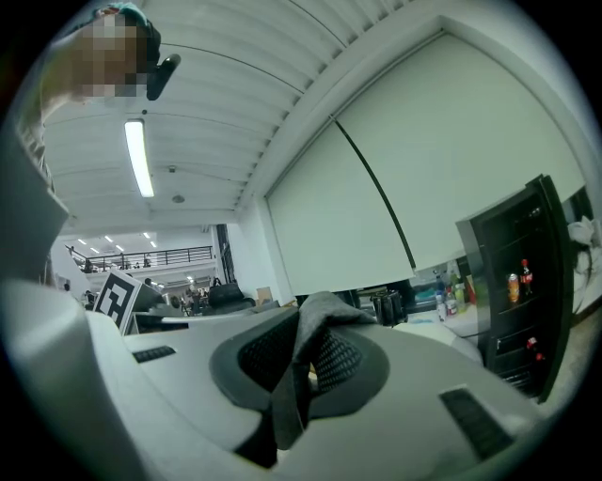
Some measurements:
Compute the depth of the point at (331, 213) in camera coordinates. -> 147.4cm.
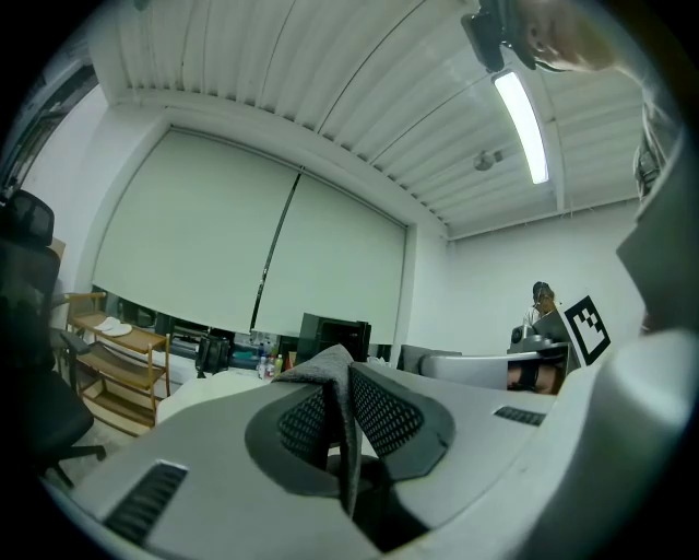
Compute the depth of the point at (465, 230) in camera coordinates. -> 246.7cm.
